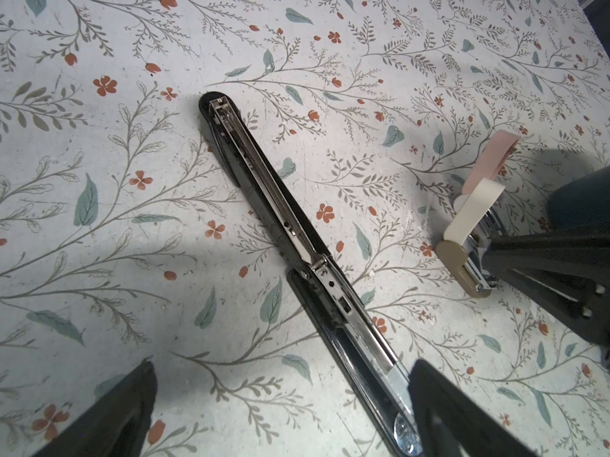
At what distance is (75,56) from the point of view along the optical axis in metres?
0.18

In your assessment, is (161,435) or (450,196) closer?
(161,435)

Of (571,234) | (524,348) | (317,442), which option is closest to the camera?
(317,442)

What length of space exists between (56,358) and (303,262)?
0.15 m

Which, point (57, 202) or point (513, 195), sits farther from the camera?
point (513, 195)

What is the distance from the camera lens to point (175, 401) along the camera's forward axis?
0.15m

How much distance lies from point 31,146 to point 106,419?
0.19m

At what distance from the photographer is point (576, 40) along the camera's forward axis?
514mm

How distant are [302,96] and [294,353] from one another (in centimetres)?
21.6

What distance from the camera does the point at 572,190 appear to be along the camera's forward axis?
0.31 metres

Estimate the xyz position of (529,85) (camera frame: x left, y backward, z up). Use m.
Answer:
(-0.327, -0.409, 0.196)

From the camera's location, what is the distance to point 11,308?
13.2cm

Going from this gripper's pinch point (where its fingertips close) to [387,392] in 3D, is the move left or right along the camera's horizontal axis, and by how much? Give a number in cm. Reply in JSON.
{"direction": "right", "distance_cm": 6.3}

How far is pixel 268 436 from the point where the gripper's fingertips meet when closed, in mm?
102

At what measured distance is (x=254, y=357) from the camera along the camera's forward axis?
172 mm

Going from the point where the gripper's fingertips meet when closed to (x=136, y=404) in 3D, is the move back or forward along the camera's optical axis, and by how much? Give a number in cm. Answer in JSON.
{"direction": "back", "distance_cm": 1.7}

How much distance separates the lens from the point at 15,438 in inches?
4.72

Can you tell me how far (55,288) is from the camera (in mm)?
142

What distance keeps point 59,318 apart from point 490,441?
0.666ft

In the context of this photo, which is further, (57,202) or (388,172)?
(388,172)

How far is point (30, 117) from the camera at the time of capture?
0.528 feet

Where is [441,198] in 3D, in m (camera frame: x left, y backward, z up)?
(-0.139, -0.279, 0.028)

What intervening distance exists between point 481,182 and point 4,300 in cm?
31.8

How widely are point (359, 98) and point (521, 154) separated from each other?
0.759 ft

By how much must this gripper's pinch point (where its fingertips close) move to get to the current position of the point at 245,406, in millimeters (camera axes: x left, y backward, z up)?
(30, -69, -56)

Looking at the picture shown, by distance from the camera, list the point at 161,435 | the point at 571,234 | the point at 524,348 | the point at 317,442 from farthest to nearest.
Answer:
the point at 524,348, the point at 571,234, the point at 317,442, the point at 161,435

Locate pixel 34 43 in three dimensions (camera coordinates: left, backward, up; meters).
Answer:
(0.203, -0.174, 0.130)
